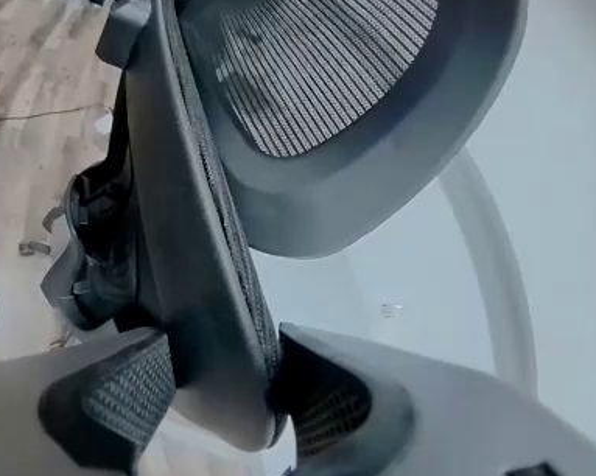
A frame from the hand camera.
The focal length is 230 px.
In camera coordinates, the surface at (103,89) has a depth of 94.9 centimetres.
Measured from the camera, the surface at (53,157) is 64.0 centimetres away.
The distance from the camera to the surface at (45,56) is 58.2 centimetres.
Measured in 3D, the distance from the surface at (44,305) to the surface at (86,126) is 94.4 centimetres.
